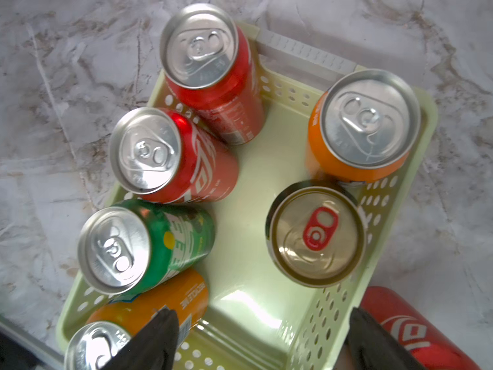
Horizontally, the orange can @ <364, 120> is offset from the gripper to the right.
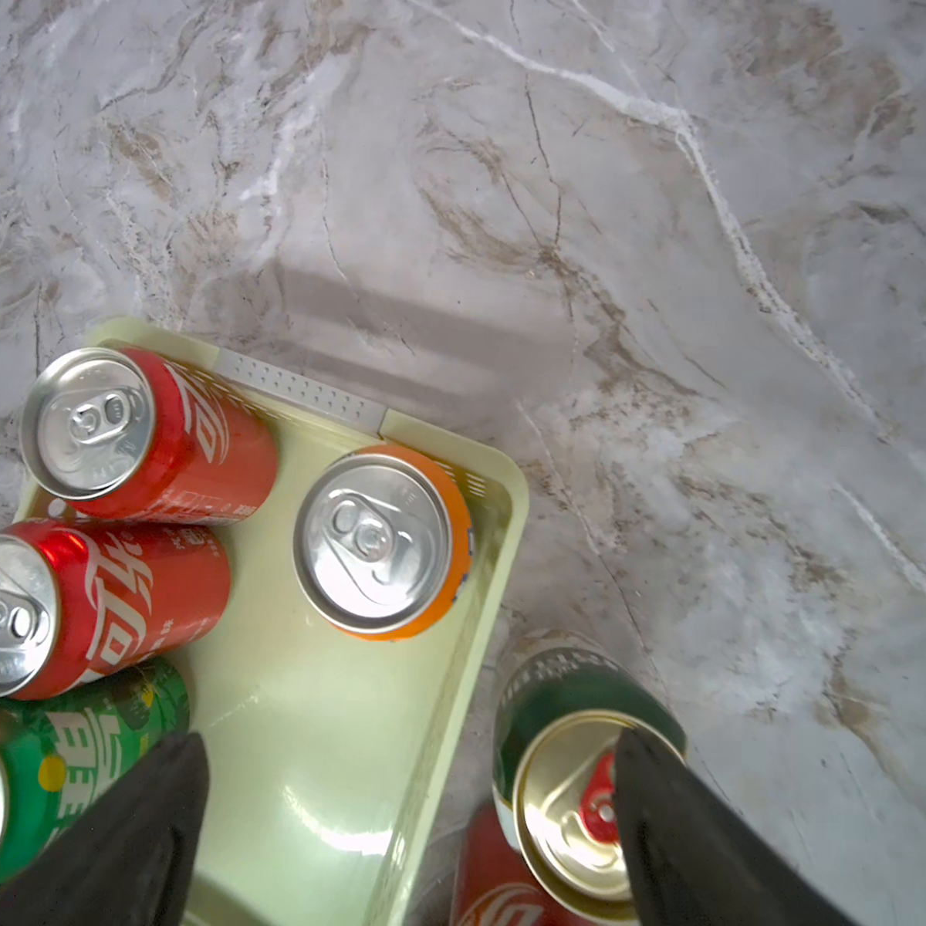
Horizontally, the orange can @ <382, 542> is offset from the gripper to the left.
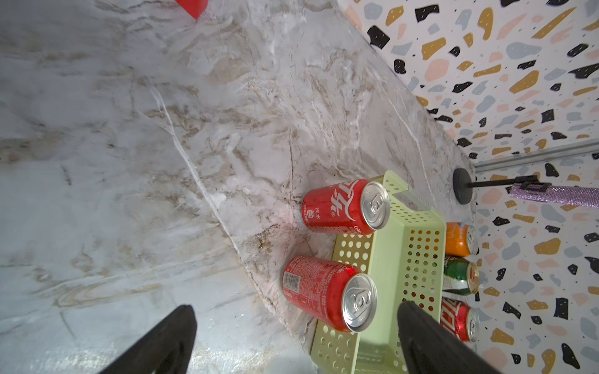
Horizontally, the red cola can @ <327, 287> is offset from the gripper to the right.
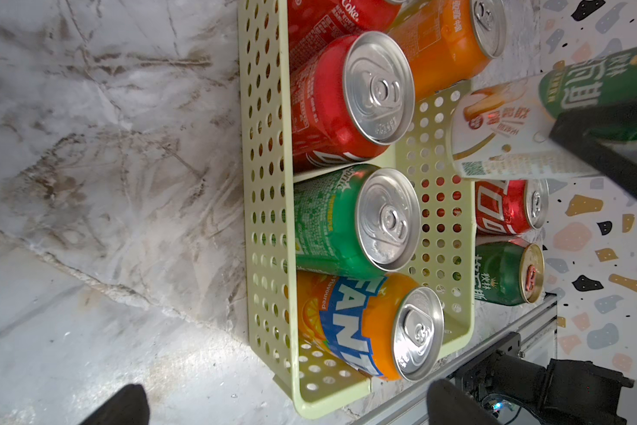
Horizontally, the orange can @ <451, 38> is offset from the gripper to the right.
